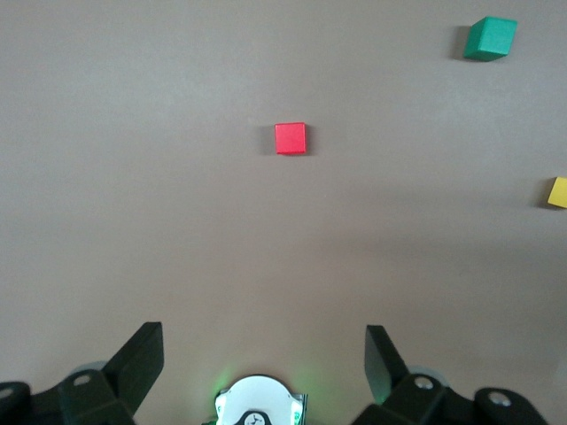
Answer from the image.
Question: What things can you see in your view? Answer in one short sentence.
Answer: I can see a red block, a green block, part of a yellow block, and parts of my gripper on a plain grey surface.

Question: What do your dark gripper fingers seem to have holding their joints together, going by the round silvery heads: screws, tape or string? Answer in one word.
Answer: Screws

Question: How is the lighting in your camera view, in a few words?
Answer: Soft and fairly even

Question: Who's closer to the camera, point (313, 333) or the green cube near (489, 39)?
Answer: green cube near (489, 39)

